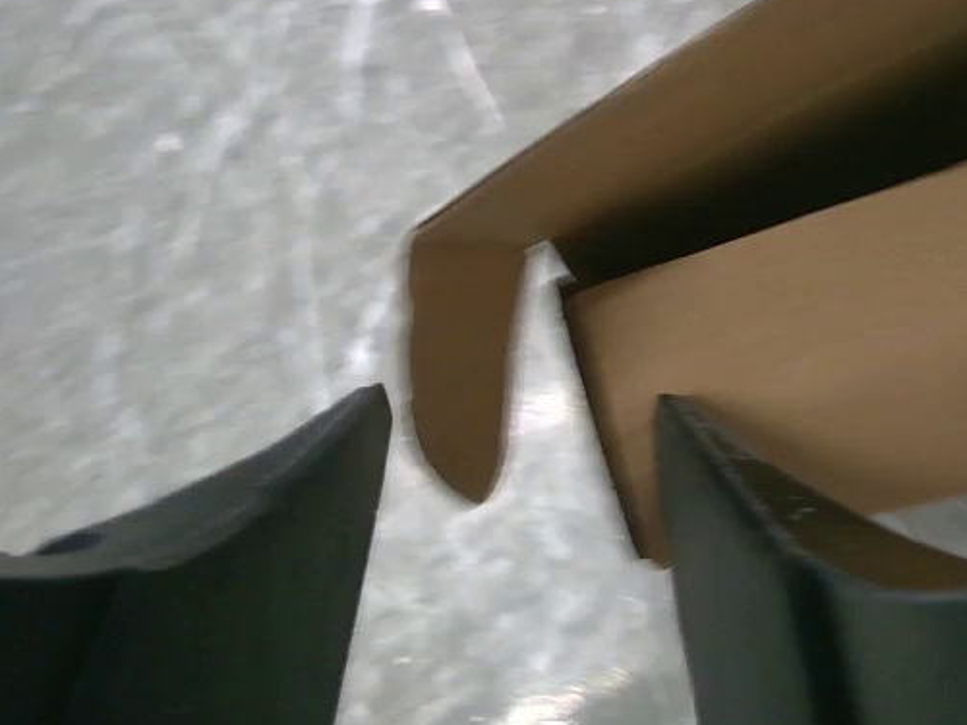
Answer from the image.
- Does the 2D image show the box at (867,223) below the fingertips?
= no
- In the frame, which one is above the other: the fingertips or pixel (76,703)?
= the fingertips
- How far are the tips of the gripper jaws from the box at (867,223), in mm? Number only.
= 73
